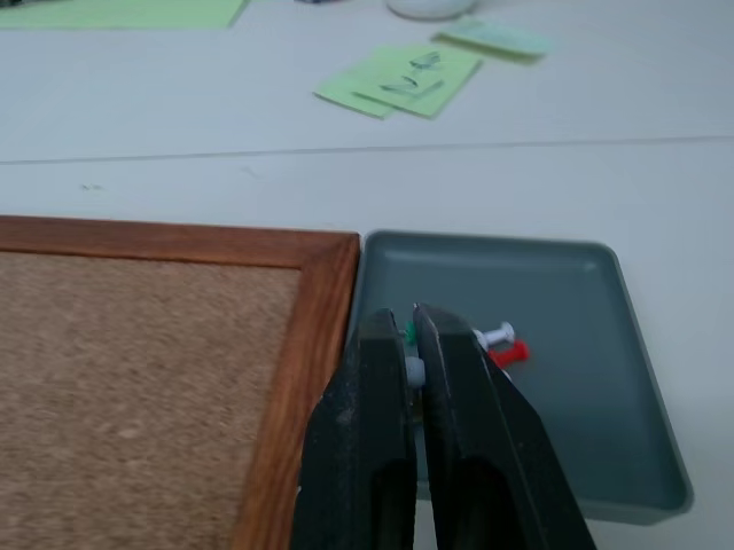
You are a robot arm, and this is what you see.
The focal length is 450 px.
Now find how far the white pushpin at (496, 335) is from the spot at pixel (408, 46).
(1) 475 millimetres (2) 248 millimetres (3) 129 millimetres (4) 912 millimetres
2
the white pushpin at (496, 335) or the spot at pixel (153, 525) nearer to camera
(1) the spot at pixel (153, 525) (2) the white pushpin at (496, 335)
1
Q: distance between the spot at pixel (153, 525) and the spot at pixel (30, 515)?
(1) 32 millimetres (2) 45 millimetres
1
Let me know the depth of the spot at pixel (352, 299).
(1) 155 millimetres (2) 221 millimetres
1
Compare the depth of the spot at pixel (649, 393) and the spot at pixel (30, 515). Which is farther?
(1) the spot at pixel (649, 393) (2) the spot at pixel (30, 515)
1
